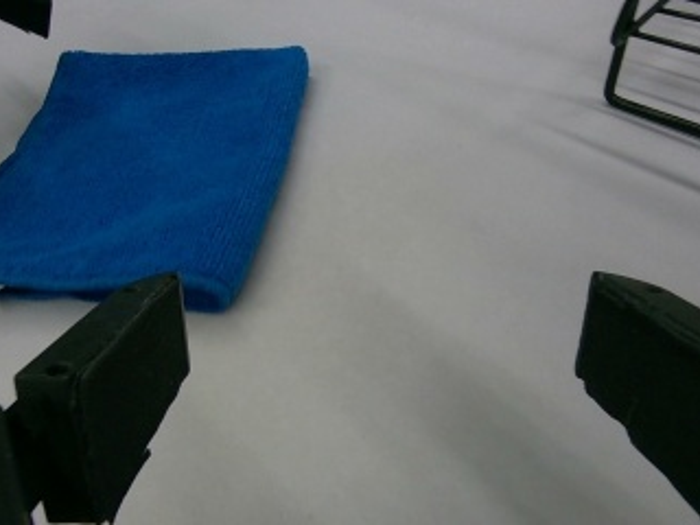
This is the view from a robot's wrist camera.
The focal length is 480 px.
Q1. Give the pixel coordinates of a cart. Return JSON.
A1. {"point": null}

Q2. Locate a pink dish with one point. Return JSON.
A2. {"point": null}

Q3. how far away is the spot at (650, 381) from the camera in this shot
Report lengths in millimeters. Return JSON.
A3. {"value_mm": 79}

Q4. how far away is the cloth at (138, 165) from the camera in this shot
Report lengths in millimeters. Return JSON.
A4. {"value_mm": 229}

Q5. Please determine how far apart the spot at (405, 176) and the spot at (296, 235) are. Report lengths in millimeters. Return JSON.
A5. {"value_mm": 54}

